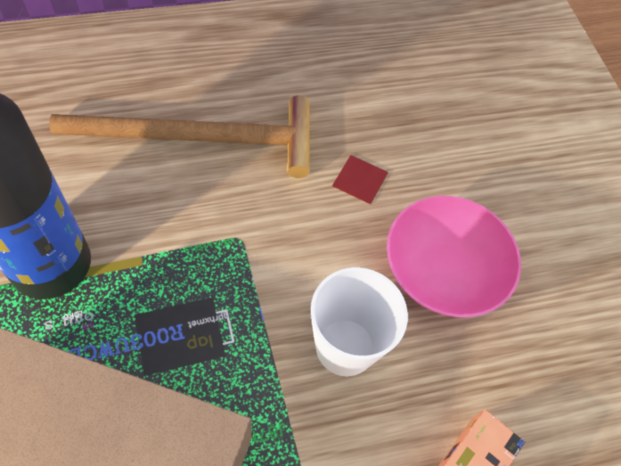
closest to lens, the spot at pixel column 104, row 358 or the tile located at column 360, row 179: spot at pixel column 104, row 358
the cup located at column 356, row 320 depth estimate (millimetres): 675
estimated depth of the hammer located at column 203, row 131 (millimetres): 764
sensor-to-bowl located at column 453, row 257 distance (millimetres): 729
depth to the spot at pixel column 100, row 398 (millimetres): 532
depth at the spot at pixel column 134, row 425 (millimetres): 524
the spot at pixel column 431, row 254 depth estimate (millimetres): 728
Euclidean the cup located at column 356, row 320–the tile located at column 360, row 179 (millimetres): 188
